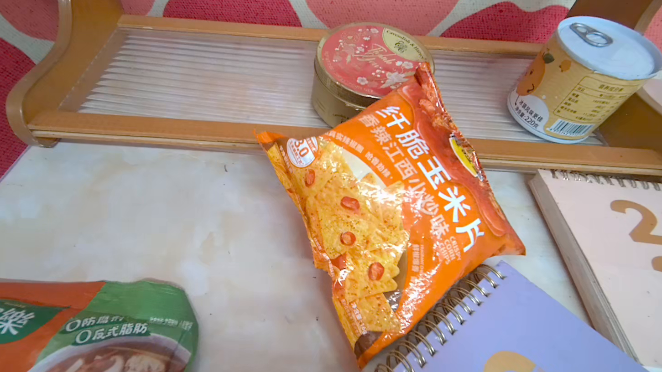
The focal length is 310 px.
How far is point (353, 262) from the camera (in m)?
0.154
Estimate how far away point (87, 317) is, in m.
0.152
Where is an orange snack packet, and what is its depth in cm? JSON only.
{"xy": [387, 184], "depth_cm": 15.9}
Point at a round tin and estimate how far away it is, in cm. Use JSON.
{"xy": [596, 61], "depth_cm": 22.5}
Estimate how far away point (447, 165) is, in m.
0.171
